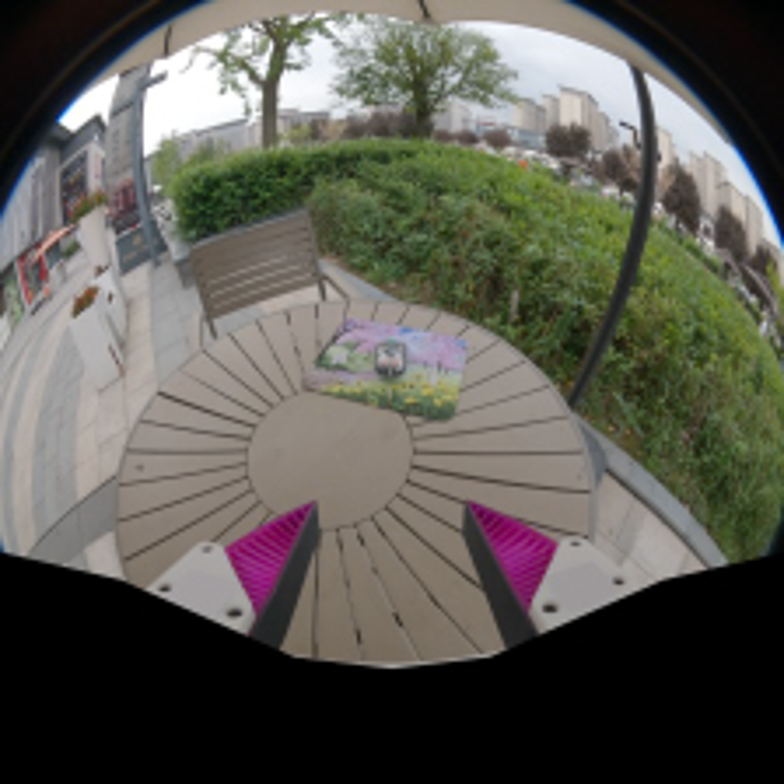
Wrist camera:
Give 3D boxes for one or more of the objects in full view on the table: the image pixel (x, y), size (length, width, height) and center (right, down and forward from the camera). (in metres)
1. floral placemat: [414, 372], [0.267, 0.209, 0.027], [-0.001, -0.062, 0.556] m

